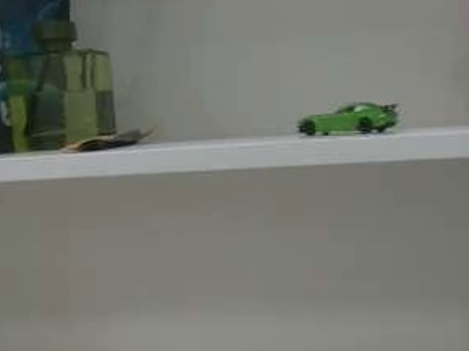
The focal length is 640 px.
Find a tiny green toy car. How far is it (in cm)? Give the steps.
Location: (350, 118)
Edge pixels: (297, 121), (398, 117)
Apparent size = sqrt((398 - 297)^2 + (121 - 117)^2) = 101 px
True size ≈ 8.2 cm
Distance from the camera = focal length * true size / apparent size = 640 * 8.2 / 101 = 52.0 cm
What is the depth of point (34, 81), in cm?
59.4
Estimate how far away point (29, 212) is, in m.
0.754
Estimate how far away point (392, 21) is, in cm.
65.5
